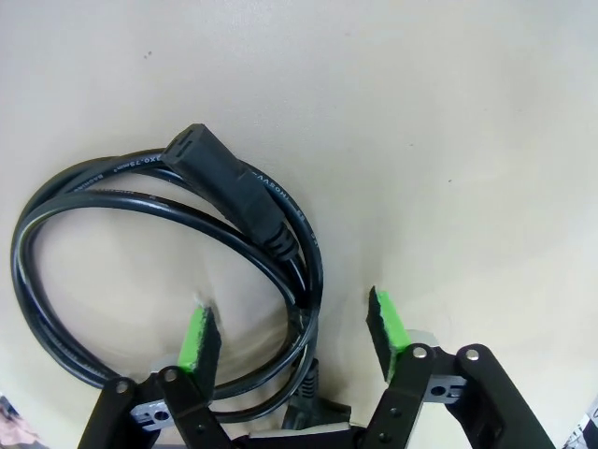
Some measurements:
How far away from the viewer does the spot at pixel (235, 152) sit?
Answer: Approximately 129 millimeters
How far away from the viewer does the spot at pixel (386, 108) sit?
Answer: Approximately 126 millimeters
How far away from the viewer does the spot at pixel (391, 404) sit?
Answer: Approximately 79 millimeters
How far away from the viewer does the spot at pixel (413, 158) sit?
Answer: Approximately 135 millimeters
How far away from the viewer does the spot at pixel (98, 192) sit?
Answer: Approximately 110 millimeters
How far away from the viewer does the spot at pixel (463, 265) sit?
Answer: Approximately 158 millimeters
